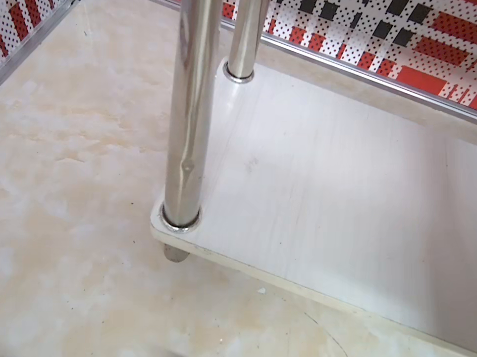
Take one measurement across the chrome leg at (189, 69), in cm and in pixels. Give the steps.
Real size: about 1.7 cm
Endpoints: (174, 68), (215, 72)
Size in the image = sqrt((215 - 174)^2 + (72 - 68)^2) = 41 px
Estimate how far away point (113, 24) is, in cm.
42.9
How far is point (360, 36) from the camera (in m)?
0.484
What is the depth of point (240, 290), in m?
0.294
